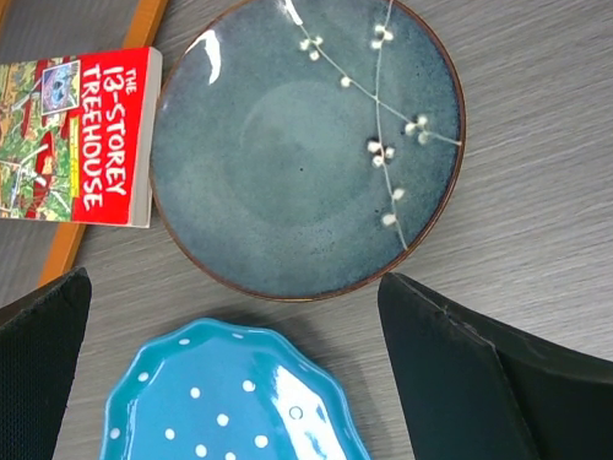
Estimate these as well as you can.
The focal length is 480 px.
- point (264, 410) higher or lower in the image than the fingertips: lower
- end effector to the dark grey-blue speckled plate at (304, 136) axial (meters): 0.175
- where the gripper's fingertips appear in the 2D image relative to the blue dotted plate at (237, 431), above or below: above
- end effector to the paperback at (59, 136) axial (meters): 0.204
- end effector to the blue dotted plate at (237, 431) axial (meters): 0.019
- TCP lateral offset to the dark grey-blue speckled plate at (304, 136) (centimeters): right by 4.2
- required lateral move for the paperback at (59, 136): left
